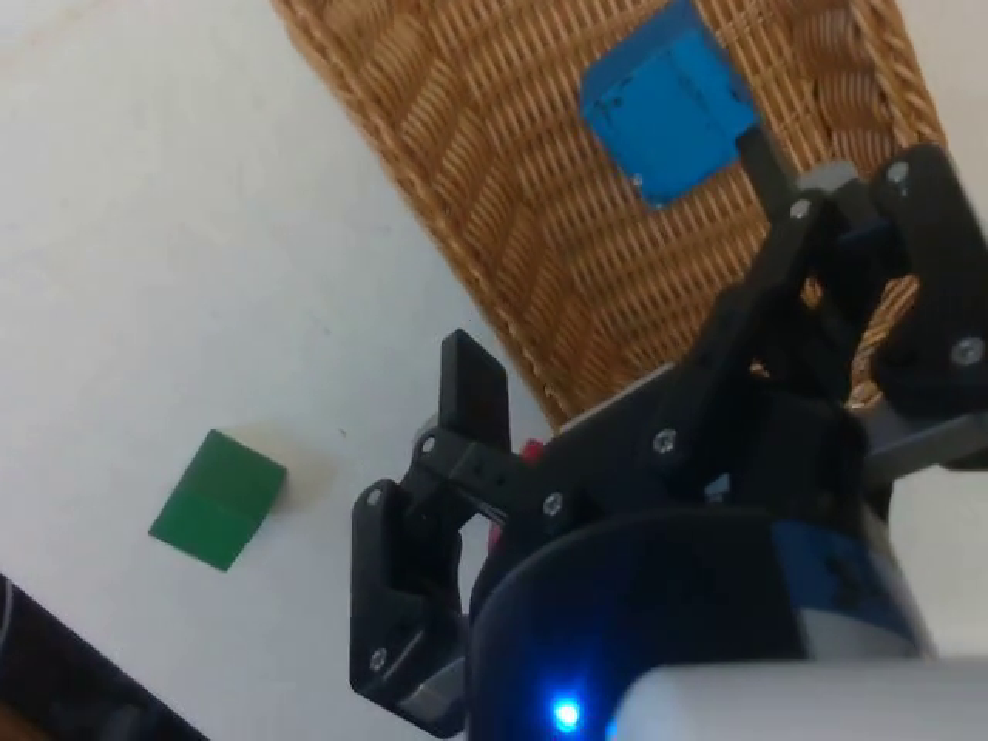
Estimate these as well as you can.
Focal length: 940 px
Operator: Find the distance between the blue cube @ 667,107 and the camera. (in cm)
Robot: Estimated at 34.0 cm.
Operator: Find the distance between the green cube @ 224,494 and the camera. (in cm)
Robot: Estimated at 52.3 cm.
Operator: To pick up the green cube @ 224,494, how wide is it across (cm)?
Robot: My estimate is 4.9 cm.
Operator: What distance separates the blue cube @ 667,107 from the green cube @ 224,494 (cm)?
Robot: The distance is about 32.3 cm.
